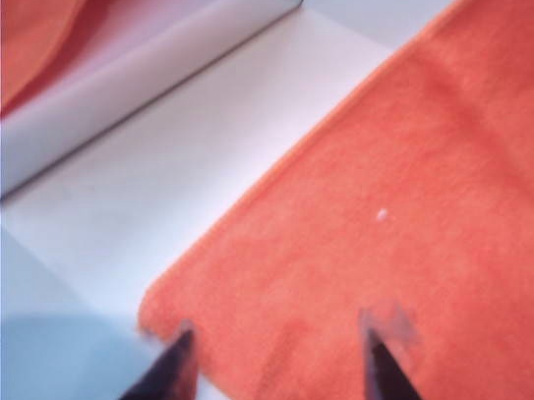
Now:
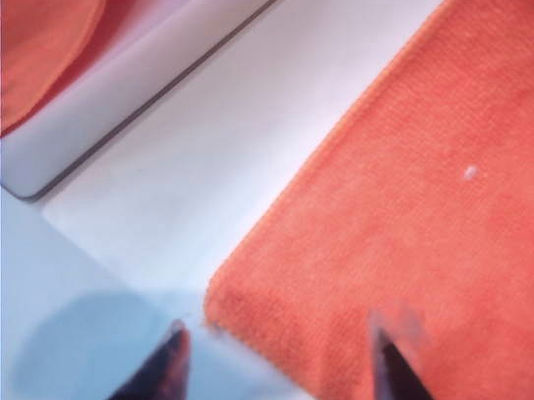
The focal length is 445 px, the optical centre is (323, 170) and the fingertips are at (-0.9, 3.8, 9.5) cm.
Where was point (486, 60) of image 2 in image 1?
[400, 125]
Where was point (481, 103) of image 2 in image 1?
[394, 159]
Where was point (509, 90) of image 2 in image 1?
[417, 151]
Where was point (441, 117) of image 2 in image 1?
[361, 167]
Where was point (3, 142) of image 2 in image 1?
out of view
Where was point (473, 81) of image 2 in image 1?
[389, 140]
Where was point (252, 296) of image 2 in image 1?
[182, 307]
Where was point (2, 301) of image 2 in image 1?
out of view
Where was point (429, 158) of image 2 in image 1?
[349, 200]
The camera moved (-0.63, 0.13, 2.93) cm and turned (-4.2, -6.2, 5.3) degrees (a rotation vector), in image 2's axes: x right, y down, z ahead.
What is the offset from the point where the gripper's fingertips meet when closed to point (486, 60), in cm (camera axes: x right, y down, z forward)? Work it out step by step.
Match in image 1: (400, 125)
Lens distortion: small
With the camera's turn undone = (400, 125) rotated by (4.2, 6.2, -5.3) degrees = (446, 81)
Parallax in x = 446 - 486 = -40 px
Pixels from centre = 446 - 323 = 123 px
Depth = (focal length * move right - pixels from centre * move ahead) / parallax = (445 * (-0.63) - 123 * 2.93) / (-40) = (-280.35 - 360.39) / (-40) = -640.74 / (-40) = 16.0 cm
Right of the camera = (x - centre x) * depth / focal length = (486 - 323) * 16.0 / 445 = 5.9 cm
Down from the camera = (y - centre y) * depth / focal length = (60 - 170) * 16.0 / 445 = -4.0 cm
Offset = (right, down, depth) - fingertips = (5.9, -4.0, 16.0) - (-0.9, 3.8, 9.5) = (6.8, -7.8, 6.5) cm
Between the fingers? no
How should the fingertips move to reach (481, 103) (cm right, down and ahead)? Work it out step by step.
Match in image 1: (394, 159)
Lens distortion: small
With the camera's turn undone = (394, 159) rotated by (4.2, 6.2, -5.3) degrees = (442, 117)
Parallax in x = 442 - 481 = -39 px
Pixels from centre = 442 - 323 = 119 px
Depth = (focal length * move right - pixels from centre * move ahead) / parallax = (445 * (-0.63) - 119 * 2.93) / (-39) = (-280.35 - 348.67) / (-39) = -629.02 / (-39) = 16.1 cm
Right of the camera = (x - centre x) * depth / focal length = (481 - 323) * 16.1 / 445 = 5.7 cm
Down from the camera = (y - centre y) * depth / focal length = (103 - 170) * 16.1 / 445 = -2.4 cm
Offset = (right, down, depth) - fingertips = (5.7, -2.4, 16.1) - (-0.9, 3.8, 9.5) = (6.6, -6.2, 6.6) cm
Between the fingers? no
